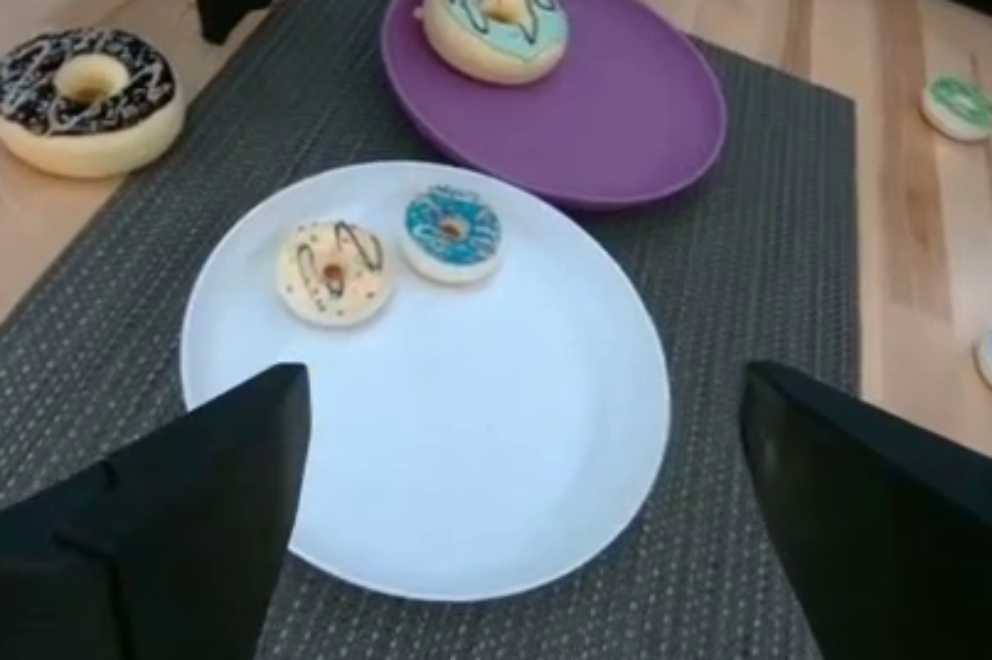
Prompt: gap between jaw tips and the white plate @ (493, 392)?
Response: 22.8 cm.

Prompt: I need to line up with the blue donut @ (444, 208). How far sideways?
Response: 1.8 cm to the left.

Prompt: Report fingertip-to-purple plate @ (604, 136) range.
Response: 35.5 cm.

Prompt: Give the along-axis distance from the fingertip plane to the blue donut @ (444, 208).
Response: 25.7 cm.

